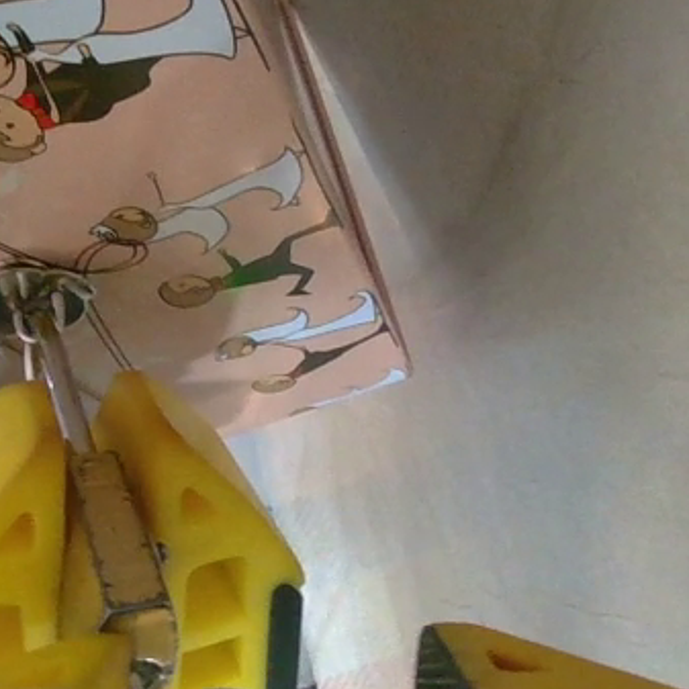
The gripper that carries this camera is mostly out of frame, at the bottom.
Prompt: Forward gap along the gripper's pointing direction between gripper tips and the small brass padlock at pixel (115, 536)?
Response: 0.4 inches

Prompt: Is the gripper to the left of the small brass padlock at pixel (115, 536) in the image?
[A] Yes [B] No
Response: [B] No

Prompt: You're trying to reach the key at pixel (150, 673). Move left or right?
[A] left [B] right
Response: [A] left

